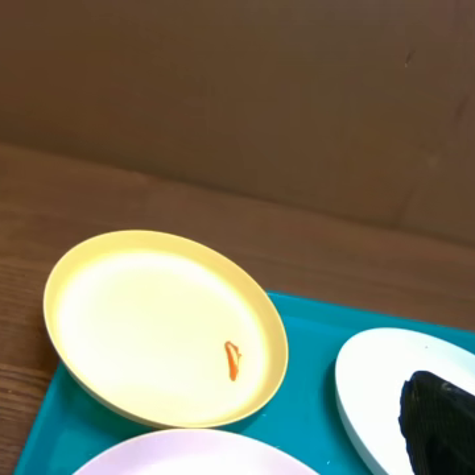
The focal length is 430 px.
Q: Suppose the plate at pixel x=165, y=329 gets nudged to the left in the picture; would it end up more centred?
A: No
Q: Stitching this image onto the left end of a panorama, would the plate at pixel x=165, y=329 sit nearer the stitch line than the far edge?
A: No
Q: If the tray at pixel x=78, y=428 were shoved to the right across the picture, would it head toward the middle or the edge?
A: The middle
